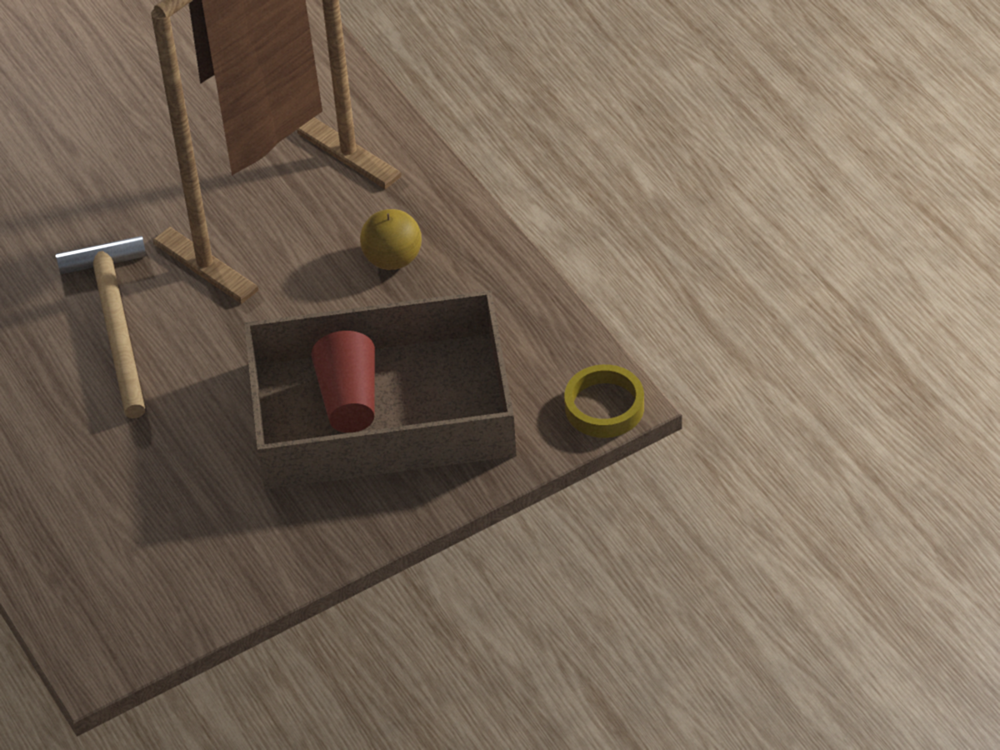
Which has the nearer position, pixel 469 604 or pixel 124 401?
pixel 124 401

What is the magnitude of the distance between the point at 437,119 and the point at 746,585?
1061mm

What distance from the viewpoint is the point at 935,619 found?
409.1 centimetres

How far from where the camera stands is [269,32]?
3519 mm

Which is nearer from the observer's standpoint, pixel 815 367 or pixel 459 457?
pixel 459 457

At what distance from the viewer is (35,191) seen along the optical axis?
3798 millimetres

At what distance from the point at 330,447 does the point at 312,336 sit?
0.639 feet

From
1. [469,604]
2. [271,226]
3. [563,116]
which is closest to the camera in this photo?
[271,226]

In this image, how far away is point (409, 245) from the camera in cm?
363.6

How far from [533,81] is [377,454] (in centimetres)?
152.7

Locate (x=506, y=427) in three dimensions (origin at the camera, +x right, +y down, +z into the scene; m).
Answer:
(0.007, 0.061, 3.430)

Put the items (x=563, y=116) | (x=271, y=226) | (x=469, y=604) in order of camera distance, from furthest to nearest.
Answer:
(x=563, y=116) → (x=469, y=604) → (x=271, y=226)

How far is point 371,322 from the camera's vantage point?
11.654 ft

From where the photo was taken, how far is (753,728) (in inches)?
156.97

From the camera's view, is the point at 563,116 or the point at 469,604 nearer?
the point at 469,604

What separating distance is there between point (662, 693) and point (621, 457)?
2.098ft

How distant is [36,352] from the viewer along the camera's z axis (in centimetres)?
361.6

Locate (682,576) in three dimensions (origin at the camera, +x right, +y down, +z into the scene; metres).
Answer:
(0.258, 0.285, 4.161)

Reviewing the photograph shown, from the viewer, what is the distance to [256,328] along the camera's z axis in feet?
11.59

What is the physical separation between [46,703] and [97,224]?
72.9 centimetres

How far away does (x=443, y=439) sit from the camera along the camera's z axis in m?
3.43

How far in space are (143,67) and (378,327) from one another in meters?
0.62

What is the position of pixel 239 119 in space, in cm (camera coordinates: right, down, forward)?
(-31.6, -31.0, 356.1)
